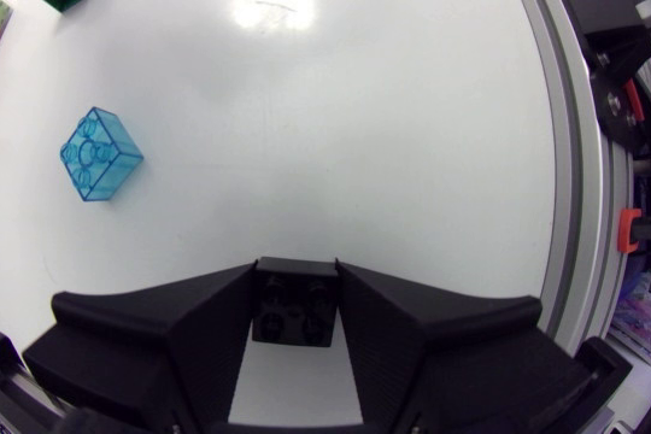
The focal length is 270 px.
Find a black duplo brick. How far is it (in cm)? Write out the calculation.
Pixel: (297, 312)
Endpoints: (256, 299), (337, 306)
Apparent size = sqrt((337 - 256)^2 + (306 - 299)^2) = 81 px
Real size ≈ 2.9 cm
Depth = focal length * real size / apparent size = 270 * 2.9 / 81 = 9.7 cm
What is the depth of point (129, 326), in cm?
3.6
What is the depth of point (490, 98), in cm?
11.2
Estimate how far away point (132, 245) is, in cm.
11.5
